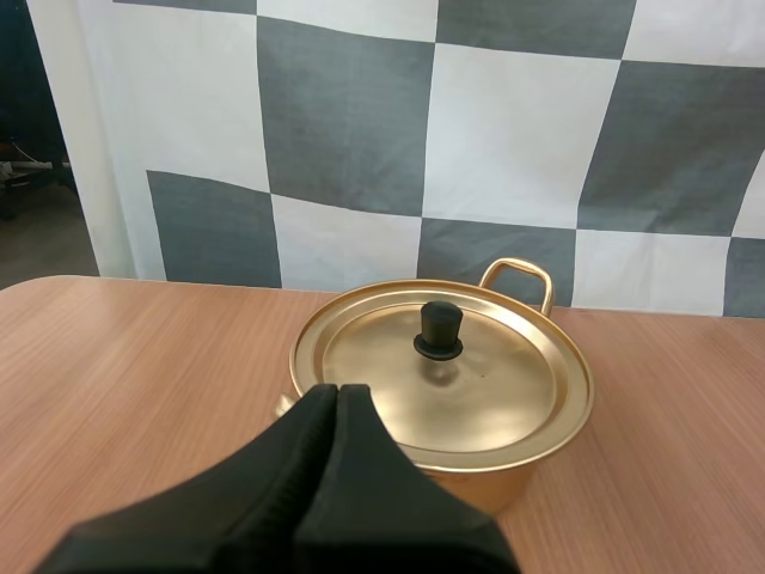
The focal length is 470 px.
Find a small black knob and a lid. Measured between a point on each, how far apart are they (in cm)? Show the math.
Small black knob: at (439, 343), depth ~ 26.0 cm
Lid: at (479, 383), depth ~ 24.7 cm
Difference in the image plane ~ 2.8 cm
Depth difference = 26.0 - 24.7 = 1.3 cm
Straight-line distance = sqrt(difference in the image plane**2 + depth difference**2) = sqrt(2.8**2 + 1.3**2) = 3.1 cm
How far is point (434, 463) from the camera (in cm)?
19.8
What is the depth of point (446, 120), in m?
0.43
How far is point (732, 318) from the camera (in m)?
0.46
